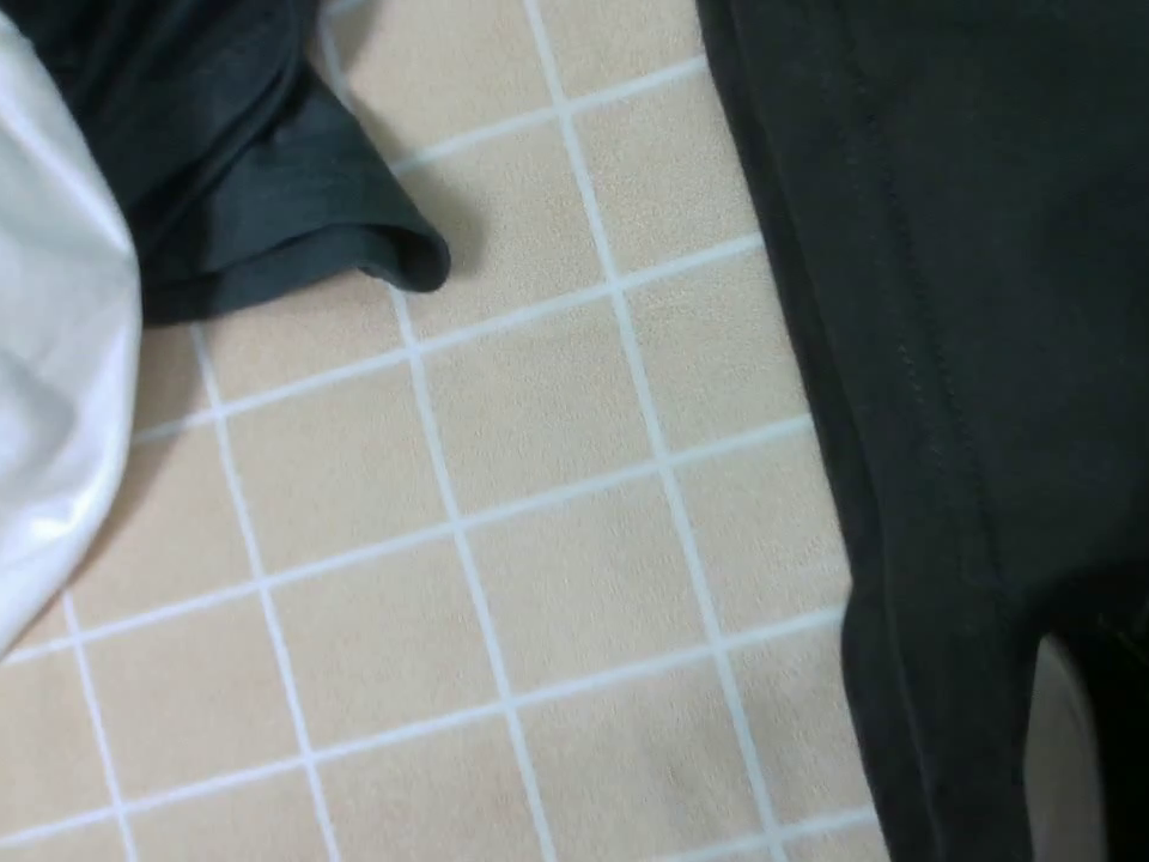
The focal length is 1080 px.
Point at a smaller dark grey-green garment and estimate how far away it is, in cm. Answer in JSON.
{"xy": [281, 202], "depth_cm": 22.4}
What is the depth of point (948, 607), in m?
0.203
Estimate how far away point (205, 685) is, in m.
0.241
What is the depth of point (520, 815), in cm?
22.9
